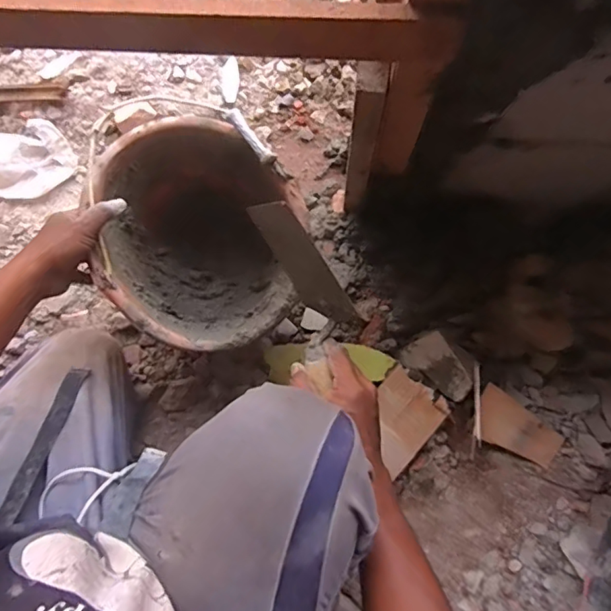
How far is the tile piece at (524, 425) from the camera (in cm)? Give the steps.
Opposite edges: (480, 398), (558, 451)
True size ≈ 13.6 cm
Apparent size = √((558 - 480)² + (451 - 398)²) = 94 px
Focal length ≈ 520 px
Depth = focal length · true size / apparent size = 520 · 13.6 / 94 = 75.2 cm
